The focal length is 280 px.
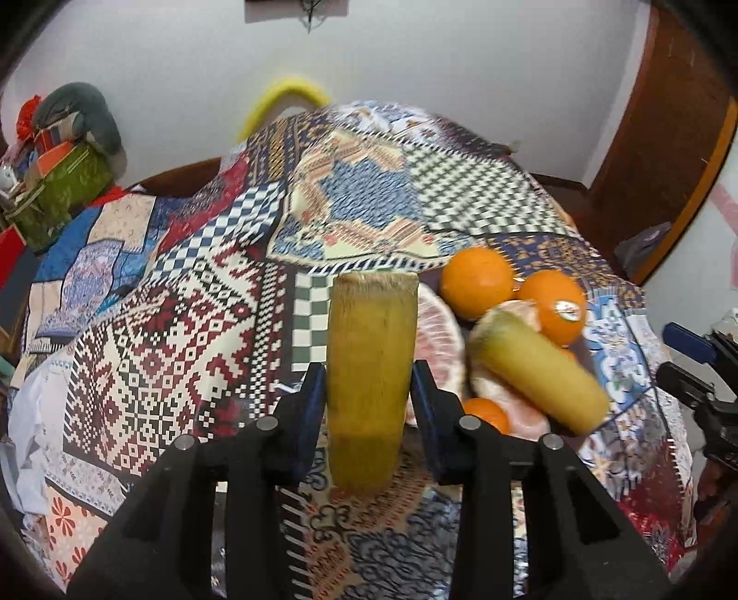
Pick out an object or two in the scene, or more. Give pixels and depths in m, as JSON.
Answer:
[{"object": "patchwork-patterned tablecloth", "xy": [184, 323], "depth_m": 0.172}]

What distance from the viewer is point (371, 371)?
0.10m

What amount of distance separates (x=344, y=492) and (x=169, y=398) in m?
0.13

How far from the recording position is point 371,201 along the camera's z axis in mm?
323

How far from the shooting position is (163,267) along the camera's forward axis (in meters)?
0.27

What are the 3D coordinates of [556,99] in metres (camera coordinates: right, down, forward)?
(1.087, -1.162, 1.077)

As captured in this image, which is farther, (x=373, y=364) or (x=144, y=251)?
(x=144, y=251)

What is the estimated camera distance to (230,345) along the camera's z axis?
0.17m

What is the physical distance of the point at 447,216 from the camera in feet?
1.09

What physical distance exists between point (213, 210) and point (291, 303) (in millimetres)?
237

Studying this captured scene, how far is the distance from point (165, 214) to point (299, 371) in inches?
26.73

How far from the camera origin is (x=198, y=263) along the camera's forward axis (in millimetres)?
207

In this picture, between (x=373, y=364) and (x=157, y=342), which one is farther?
(x=157, y=342)

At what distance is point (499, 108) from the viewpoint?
3.789ft

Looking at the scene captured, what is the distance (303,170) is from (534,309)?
0.28m

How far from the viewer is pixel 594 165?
144.3 cm

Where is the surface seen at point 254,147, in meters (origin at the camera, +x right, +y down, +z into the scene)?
(-0.205, -0.268, 0.423)

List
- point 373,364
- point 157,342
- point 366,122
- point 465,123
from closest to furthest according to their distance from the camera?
1. point 373,364
2. point 157,342
3. point 366,122
4. point 465,123
